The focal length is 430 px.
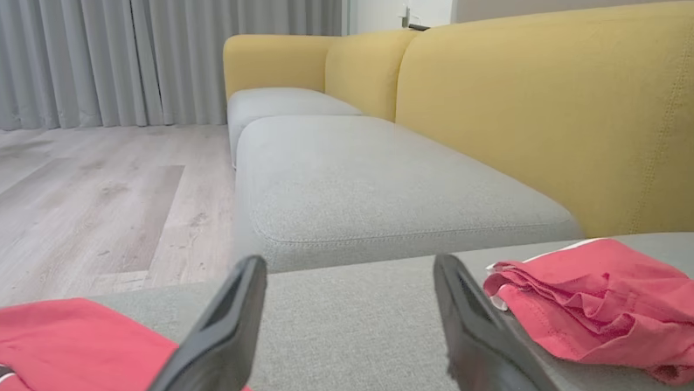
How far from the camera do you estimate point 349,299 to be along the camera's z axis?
355 mm

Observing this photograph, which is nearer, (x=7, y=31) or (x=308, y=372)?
(x=308, y=372)

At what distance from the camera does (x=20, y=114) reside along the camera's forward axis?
3063 mm

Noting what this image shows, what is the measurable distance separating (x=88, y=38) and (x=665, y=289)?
3.636 metres

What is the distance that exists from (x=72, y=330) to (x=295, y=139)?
0.870m

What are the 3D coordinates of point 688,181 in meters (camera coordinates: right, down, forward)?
(0.548, -0.023, 0.673)

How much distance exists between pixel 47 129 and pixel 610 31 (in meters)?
3.497

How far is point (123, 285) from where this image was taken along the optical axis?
107.4 centimetres

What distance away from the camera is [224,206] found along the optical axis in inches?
64.61

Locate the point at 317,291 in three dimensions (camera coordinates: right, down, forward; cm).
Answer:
(-2.5, 8.5, 37.1)

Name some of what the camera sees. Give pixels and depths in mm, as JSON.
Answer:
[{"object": "crumpled garment", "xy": [50, 390], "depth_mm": 181}, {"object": "yellow backrest", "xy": [591, 101], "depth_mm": 769}, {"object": "folded garment", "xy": [643, 321], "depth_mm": 232}]

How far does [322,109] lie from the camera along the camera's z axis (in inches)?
70.87

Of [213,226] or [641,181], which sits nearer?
[641,181]

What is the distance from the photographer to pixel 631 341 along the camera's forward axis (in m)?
0.233

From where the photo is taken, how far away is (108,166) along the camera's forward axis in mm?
2175

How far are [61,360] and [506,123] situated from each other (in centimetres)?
97.3

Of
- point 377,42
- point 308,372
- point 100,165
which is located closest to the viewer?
point 308,372

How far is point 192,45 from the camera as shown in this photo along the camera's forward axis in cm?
327.1
